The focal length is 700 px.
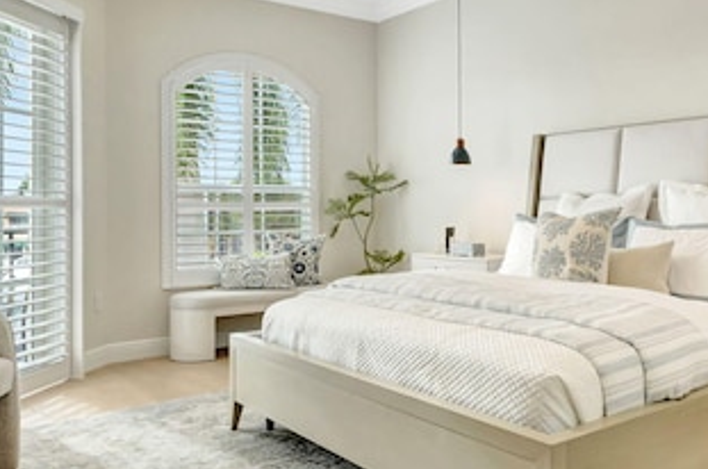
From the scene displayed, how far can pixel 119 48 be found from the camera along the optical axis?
5015 mm

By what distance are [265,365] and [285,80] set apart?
3090mm

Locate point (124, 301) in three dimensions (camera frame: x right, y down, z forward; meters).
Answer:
(-1.58, 0.45, 5.15)

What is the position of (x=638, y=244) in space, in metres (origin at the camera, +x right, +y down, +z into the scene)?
(1.41, 0.05, 3.32)

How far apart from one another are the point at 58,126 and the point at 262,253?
1.70 metres

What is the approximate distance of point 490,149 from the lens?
16.5 feet

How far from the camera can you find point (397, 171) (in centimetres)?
597

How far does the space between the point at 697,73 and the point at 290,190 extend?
3.28 metres

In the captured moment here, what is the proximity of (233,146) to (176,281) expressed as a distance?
1.09 metres

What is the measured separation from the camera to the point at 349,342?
108 inches

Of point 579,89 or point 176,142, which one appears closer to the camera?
point 579,89

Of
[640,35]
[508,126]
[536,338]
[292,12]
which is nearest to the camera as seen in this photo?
[536,338]

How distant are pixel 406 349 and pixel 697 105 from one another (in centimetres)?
234

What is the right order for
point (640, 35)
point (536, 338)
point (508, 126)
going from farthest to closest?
point (508, 126) → point (640, 35) → point (536, 338)

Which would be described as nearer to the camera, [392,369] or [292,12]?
[392,369]

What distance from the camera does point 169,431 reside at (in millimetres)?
3533

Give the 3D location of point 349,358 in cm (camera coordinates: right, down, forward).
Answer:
(-1, 47, 273)

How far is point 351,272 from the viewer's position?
6.15 metres

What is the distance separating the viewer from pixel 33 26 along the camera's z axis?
4.33 m

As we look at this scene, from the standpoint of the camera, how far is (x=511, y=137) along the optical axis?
483 cm

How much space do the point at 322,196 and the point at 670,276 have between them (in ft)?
11.0

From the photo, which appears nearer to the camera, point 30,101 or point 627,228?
point 627,228

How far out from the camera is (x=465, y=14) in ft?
16.9
